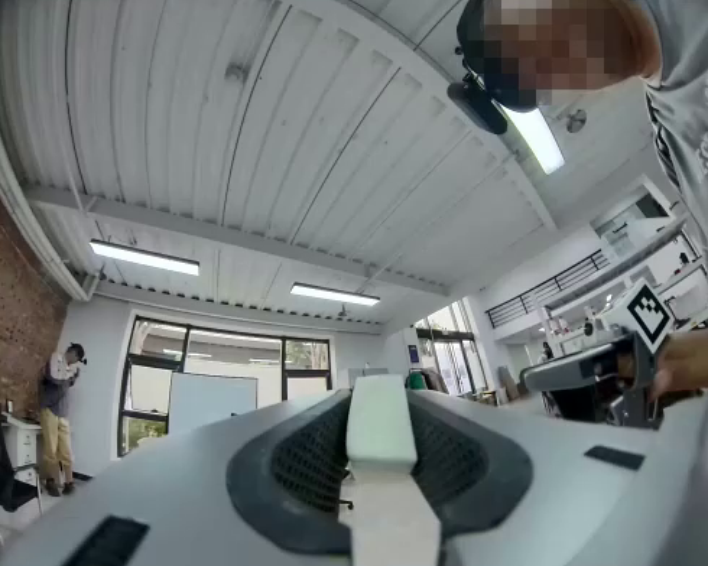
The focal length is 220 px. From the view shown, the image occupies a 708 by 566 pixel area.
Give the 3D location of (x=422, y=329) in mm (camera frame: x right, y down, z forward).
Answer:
(1514, 1045, 4619)

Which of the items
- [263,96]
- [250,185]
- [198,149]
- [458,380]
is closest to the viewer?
[263,96]

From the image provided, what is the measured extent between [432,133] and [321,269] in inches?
75.24

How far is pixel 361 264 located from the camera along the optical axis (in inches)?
109.52

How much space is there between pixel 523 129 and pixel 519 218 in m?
1.148

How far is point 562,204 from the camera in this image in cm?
186.7

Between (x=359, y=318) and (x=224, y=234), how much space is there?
9.292ft

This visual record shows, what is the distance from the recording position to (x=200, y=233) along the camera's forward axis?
191.5 centimetres

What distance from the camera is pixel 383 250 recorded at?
8.376ft

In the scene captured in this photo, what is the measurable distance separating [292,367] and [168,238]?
2583 millimetres

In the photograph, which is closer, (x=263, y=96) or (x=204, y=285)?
(x=263, y=96)

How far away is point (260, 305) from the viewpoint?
3.370 metres

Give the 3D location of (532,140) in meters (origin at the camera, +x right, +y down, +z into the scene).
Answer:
(1.483, -1.219, 1.312)

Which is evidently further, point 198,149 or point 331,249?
point 331,249

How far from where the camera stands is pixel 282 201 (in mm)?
1865

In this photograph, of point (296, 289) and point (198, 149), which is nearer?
point (198, 149)

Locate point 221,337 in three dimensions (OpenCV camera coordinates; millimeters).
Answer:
(-2024, 819, 3029)

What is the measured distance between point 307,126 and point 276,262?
158.9 centimetres

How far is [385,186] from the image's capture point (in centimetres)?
179.8

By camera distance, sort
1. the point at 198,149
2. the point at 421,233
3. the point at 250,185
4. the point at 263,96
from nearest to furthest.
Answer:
the point at 263,96
the point at 198,149
the point at 250,185
the point at 421,233

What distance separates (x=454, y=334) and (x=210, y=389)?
4.570 metres

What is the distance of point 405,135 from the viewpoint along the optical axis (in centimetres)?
139.7

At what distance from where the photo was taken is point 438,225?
2.225 metres
